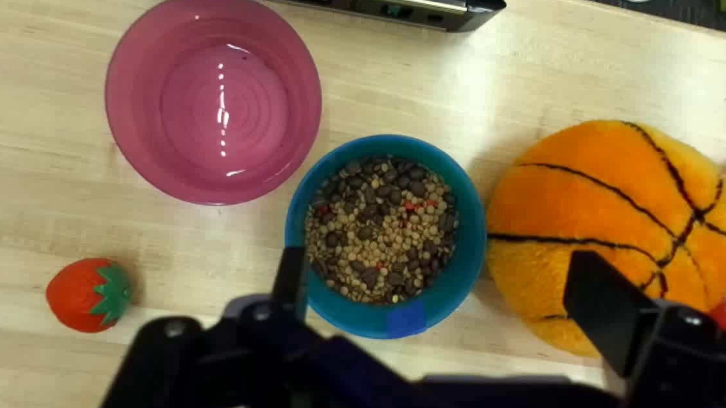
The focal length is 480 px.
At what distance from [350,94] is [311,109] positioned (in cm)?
4.2

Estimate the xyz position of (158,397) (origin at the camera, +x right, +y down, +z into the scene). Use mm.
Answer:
(-37, 35, 84)

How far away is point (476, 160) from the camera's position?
34.3 centimetres

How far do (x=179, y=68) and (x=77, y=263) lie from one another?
136mm

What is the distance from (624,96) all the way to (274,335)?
0.347 meters

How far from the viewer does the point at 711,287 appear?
261 millimetres

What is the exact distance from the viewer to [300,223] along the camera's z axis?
0.303 meters

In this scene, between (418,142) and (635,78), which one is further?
(635,78)

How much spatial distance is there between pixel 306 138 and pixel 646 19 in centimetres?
26.6

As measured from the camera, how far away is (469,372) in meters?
0.345

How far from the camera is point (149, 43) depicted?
0.938 feet

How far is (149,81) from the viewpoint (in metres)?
0.294

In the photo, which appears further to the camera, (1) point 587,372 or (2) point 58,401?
(1) point 587,372

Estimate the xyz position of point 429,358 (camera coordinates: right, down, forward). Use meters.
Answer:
(0.048, 0.111, 0.340)

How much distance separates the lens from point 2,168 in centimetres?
29.8

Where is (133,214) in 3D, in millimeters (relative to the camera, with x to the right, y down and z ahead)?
(-151, 7, 309)

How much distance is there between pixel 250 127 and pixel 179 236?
0.285ft

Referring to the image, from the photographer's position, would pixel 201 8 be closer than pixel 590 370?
Yes

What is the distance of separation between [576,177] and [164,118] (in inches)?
10.02

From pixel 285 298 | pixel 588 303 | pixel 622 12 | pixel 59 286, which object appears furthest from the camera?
pixel 622 12

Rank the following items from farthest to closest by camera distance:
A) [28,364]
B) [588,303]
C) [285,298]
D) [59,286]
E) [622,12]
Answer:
[622,12], [28,364], [59,286], [588,303], [285,298]

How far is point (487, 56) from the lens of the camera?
341 millimetres

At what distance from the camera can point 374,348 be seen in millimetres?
334
